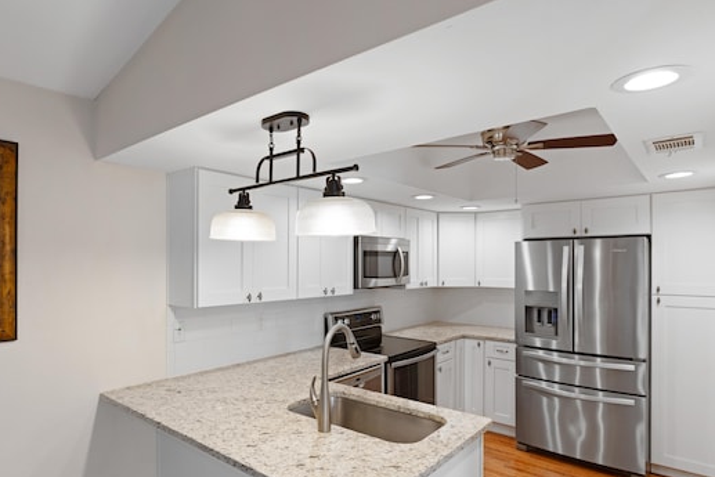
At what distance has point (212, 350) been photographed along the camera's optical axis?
9.28 feet

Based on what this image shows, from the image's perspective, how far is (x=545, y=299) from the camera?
3.81 metres

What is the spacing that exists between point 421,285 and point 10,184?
3.40 meters

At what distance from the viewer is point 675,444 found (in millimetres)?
3457

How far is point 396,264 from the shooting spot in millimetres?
3912

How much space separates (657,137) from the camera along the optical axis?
206 cm

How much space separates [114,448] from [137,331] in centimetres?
63

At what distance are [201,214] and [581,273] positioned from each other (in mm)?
2909

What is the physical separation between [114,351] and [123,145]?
1104 millimetres

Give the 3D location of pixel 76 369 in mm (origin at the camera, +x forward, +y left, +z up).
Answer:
(2186, 1423, -666)

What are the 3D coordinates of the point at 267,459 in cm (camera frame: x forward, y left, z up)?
(156, 32, -79)

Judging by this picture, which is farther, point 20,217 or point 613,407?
point 613,407

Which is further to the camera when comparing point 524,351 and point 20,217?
point 524,351

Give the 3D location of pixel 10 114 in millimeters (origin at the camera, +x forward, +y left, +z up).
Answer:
(2010, 1610, 577)

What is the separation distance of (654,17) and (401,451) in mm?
1493

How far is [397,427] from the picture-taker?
2111mm

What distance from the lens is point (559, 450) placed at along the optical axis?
12.2 ft

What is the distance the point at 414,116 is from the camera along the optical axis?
1.69 meters

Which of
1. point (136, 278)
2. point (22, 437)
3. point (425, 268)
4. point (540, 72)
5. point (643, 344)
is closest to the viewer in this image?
point (540, 72)

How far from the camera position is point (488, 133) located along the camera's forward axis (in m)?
2.61

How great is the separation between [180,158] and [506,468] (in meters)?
3.33

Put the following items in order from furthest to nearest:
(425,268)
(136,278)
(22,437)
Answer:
1. (425,268)
2. (136,278)
3. (22,437)
